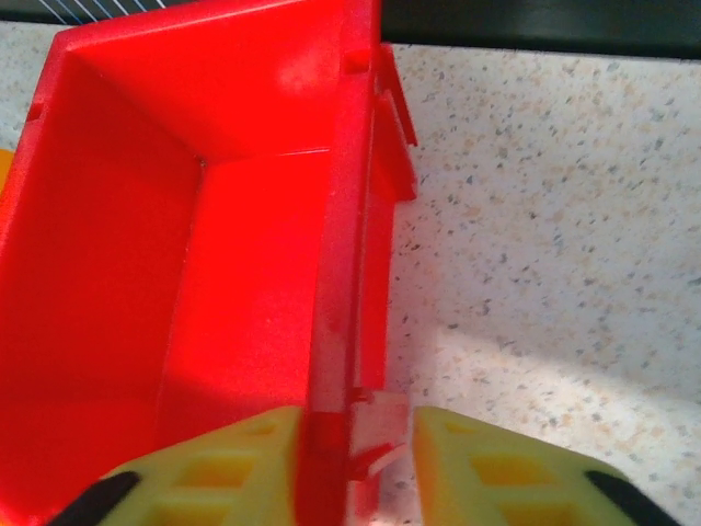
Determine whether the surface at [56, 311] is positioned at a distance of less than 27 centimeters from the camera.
Yep.
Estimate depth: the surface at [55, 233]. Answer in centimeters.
14.5 centimeters.
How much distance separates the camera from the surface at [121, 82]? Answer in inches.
6.5 inches.
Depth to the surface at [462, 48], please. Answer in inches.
7.6 inches.
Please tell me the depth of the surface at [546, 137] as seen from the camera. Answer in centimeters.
17.0 centimeters.
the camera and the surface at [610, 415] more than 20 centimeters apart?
Nope.
